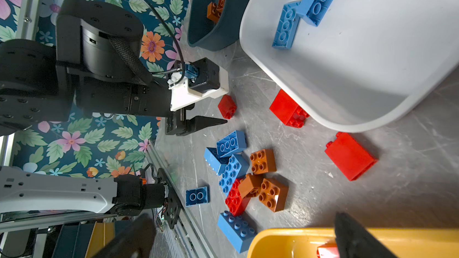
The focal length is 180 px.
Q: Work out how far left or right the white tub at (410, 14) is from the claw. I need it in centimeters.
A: right 16.7
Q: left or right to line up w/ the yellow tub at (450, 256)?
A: right
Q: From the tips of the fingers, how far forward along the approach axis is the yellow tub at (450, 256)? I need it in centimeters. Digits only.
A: 1.6
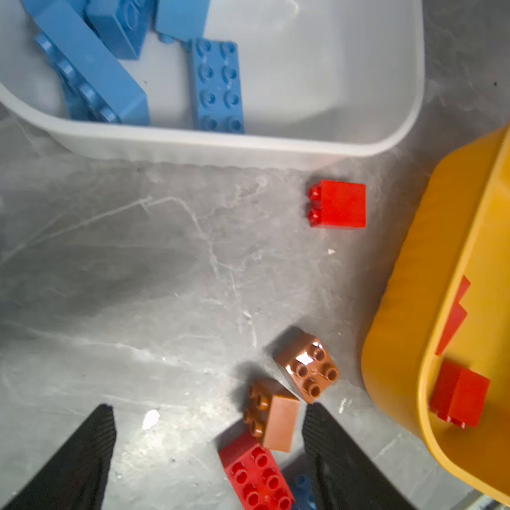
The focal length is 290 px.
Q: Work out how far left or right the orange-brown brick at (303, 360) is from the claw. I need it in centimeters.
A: right 6.3
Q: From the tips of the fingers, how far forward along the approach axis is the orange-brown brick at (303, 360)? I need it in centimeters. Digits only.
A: 8.4
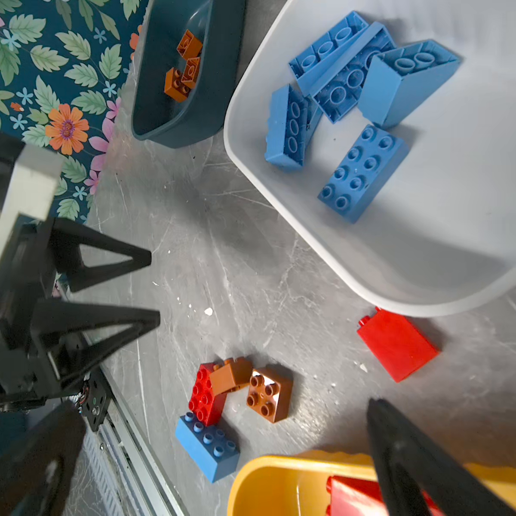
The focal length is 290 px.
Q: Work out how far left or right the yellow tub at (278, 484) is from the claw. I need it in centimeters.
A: right 4.4
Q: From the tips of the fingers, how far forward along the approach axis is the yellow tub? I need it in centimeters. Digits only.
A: 5.9
